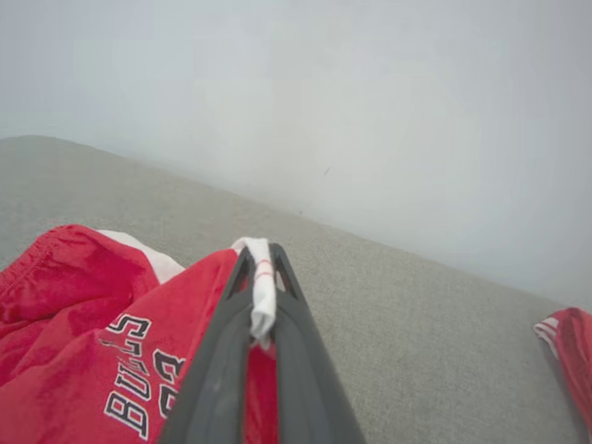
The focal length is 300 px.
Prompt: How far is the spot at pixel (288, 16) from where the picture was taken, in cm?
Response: Close to 42 cm.

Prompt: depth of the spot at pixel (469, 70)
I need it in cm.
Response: I'd say 40 cm.

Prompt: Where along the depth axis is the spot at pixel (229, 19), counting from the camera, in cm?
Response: Its depth is about 45 cm.

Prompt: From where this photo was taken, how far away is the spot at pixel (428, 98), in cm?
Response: About 43 cm.

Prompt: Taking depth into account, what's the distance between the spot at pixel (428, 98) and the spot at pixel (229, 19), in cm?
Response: That's roughly 31 cm.

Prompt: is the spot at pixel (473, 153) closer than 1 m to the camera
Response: yes

